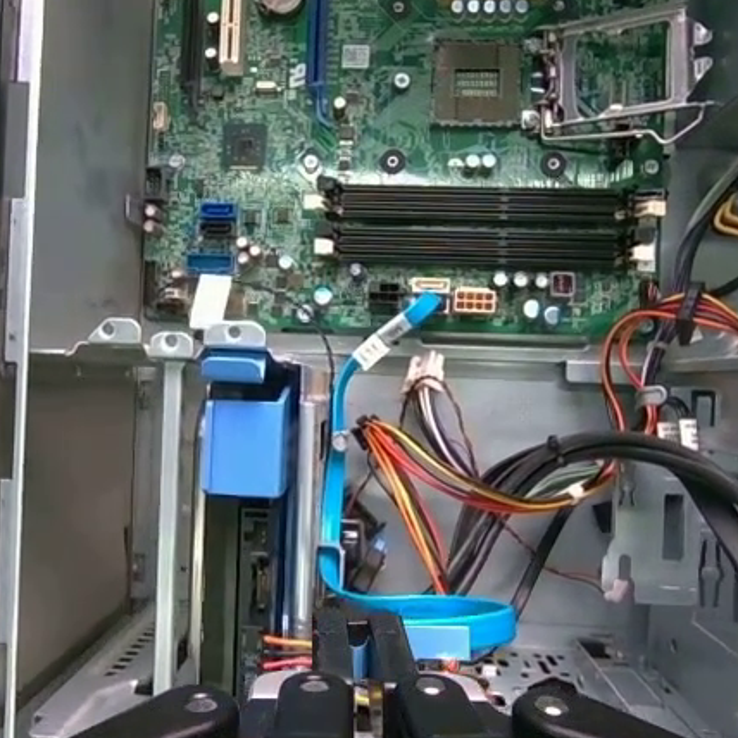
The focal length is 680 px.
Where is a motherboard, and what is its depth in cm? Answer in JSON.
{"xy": [383, 126], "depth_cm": 32.8}
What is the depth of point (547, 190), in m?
0.315
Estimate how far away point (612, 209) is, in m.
0.311
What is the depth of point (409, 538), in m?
0.337
